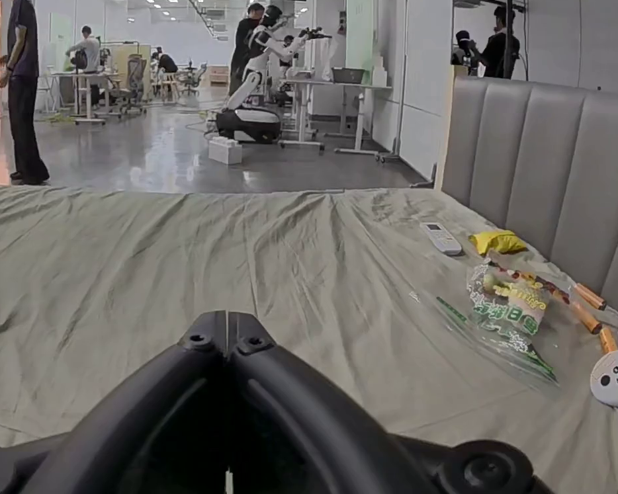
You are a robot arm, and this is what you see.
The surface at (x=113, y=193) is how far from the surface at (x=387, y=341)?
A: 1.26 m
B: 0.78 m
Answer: B
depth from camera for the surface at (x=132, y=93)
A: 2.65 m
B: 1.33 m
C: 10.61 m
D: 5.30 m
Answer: D
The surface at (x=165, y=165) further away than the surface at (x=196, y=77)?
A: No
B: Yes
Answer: A
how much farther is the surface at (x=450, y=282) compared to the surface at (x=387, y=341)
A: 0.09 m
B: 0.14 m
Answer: B
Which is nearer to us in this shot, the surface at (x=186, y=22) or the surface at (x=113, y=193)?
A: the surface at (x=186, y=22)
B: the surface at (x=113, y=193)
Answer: B
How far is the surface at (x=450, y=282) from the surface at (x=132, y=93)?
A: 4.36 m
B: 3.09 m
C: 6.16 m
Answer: C
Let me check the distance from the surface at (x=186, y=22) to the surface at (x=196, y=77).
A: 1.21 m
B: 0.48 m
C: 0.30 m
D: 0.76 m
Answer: A
